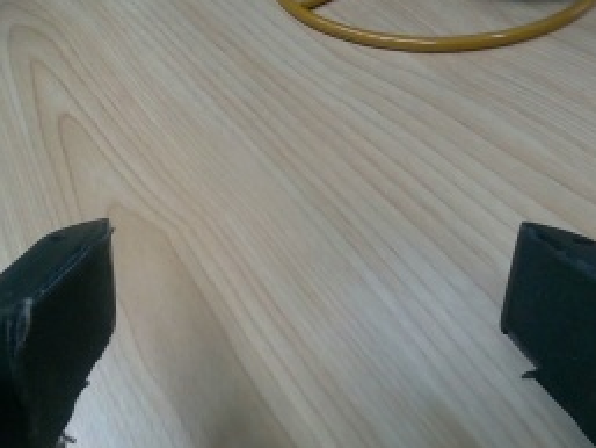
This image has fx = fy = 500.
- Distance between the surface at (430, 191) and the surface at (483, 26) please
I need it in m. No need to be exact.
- 0.10 meters.
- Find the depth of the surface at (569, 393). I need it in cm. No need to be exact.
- 8 centimeters.
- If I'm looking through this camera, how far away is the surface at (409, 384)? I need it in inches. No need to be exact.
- 5 inches.
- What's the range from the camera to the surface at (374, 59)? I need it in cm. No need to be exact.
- 21 centimeters.
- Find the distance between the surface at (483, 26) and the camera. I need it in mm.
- 214 millimeters.
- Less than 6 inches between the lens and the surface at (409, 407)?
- Yes.
